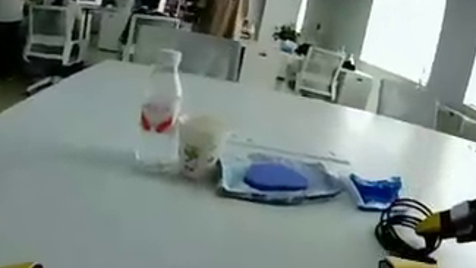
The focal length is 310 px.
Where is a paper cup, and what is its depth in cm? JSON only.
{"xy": [204, 134], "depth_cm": 42.5}
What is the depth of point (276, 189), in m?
0.458
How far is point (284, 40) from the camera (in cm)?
377.9
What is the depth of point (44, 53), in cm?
267.3
